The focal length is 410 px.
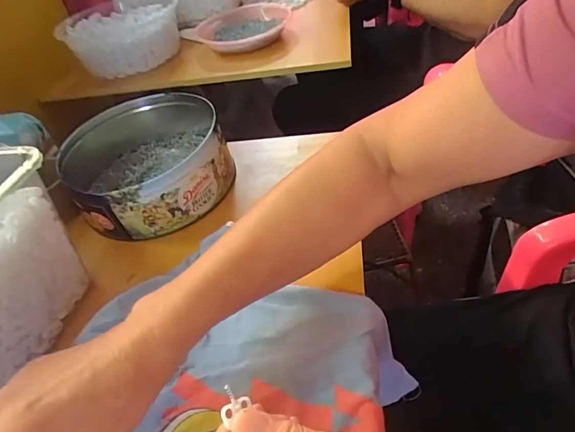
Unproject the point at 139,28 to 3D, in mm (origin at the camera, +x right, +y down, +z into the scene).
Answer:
(-274, -348, 760)

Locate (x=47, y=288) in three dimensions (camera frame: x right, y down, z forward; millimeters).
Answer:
(-210, 63, 358)

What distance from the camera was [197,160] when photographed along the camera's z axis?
0.428 m

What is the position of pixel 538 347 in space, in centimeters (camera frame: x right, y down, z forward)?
(24.8, 13.0, 40.4)

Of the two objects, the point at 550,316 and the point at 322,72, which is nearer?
the point at 550,316

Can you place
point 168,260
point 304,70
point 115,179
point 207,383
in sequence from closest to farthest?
point 207,383, point 168,260, point 115,179, point 304,70

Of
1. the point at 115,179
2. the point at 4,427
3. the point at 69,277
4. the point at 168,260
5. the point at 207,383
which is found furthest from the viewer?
the point at 115,179

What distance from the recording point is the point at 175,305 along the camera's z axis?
261 millimetres

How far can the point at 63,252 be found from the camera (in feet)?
1.220

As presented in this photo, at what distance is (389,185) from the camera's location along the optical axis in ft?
1.062

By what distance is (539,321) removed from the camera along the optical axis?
415 millimetres

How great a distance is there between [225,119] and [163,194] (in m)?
0.757

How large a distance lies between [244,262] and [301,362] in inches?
3.85

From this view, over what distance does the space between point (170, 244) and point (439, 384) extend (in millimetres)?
314

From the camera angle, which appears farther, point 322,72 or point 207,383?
point 322,72

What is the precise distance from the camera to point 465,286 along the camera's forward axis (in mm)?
742

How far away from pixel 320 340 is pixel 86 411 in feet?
0.561

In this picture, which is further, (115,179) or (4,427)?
(115,179)

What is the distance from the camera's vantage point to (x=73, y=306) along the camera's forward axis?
39.2 centimetres

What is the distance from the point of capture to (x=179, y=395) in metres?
0.314

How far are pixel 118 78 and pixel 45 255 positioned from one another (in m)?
0.558

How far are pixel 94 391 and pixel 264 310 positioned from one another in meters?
0.152

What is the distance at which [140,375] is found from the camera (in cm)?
24.7
